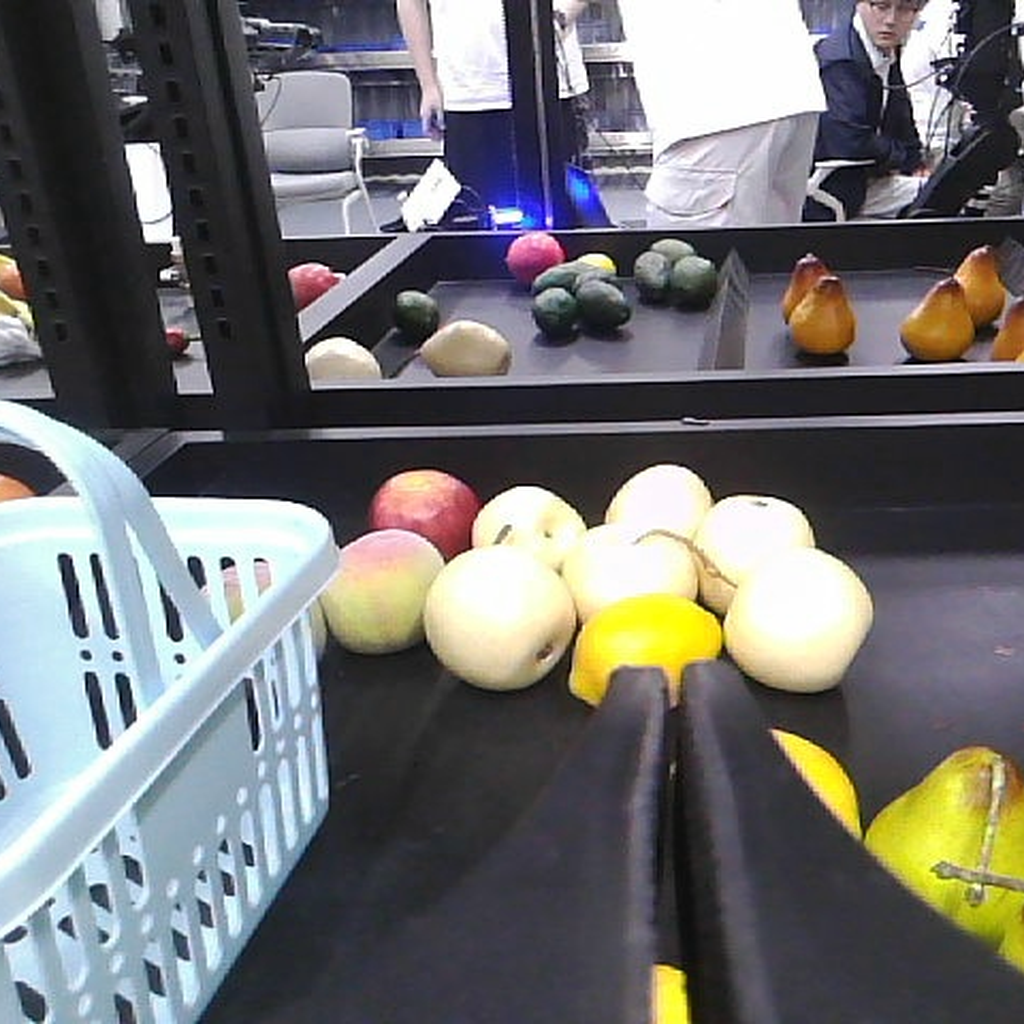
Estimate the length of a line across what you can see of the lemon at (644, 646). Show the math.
True span ≈ 8.3 cm
Edges: (575, 656), (721, 636)
Span in pixels = √((721 − 575)² + (656 − 636)²) = 147 px
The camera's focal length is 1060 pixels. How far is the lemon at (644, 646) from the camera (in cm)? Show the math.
Depth = focal length × true span / span in pixels = 1060 × 8.3 / 147 = 59.9 cm
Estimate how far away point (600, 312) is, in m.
1.30
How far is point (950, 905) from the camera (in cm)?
40.1
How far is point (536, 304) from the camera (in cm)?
129.5
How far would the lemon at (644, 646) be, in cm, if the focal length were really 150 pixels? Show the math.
Depth = focal length × true span / span in pixels = 150 × 8.3 / 147 = 8.5 cm
